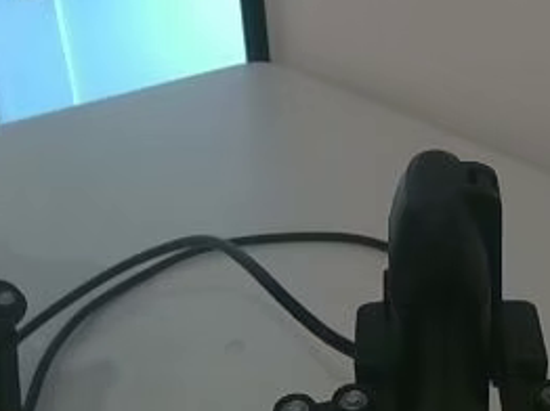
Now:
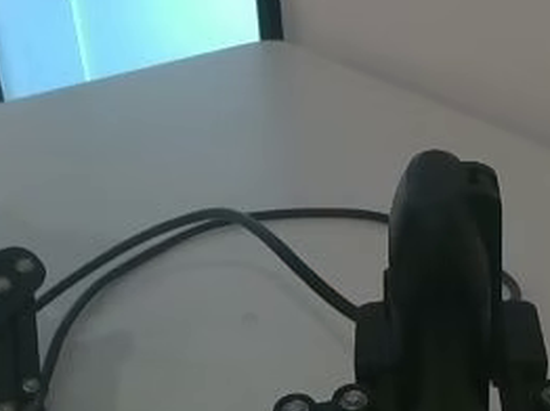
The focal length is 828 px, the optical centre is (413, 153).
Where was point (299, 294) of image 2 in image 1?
[283, 321]
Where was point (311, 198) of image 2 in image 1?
[296, 222]
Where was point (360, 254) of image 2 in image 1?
[344, 279]
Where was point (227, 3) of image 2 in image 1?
[214, 24]
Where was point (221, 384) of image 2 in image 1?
out of view
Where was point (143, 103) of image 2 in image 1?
[129, 128]
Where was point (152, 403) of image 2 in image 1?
out of view
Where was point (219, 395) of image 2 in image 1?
out of view
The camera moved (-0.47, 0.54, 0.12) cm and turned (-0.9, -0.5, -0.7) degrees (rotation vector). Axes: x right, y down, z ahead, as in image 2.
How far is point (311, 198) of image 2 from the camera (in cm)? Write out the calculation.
Match in image 1: (296, 222)
Lens distortion: small
Corrected for the turn = (296, 222) rotated by (0.9, 0.5, 0.7) degrees = (303, 207)
Disparity in y = 207 - 198 = 9 px, too small to triangulate
Estimated depth ≈ 45.2 cm
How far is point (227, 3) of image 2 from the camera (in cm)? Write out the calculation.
Match in image 1: (214, 24)
Lens distortion: small
Corrected for the turn = (214, 24) rotated by (0.9, 0.5, 0.7) degrees = (223, 9)
Disparity in y = 9 - 3 = 6 px, too small to triangulate
Estimated depth ≈ 80.5 cm
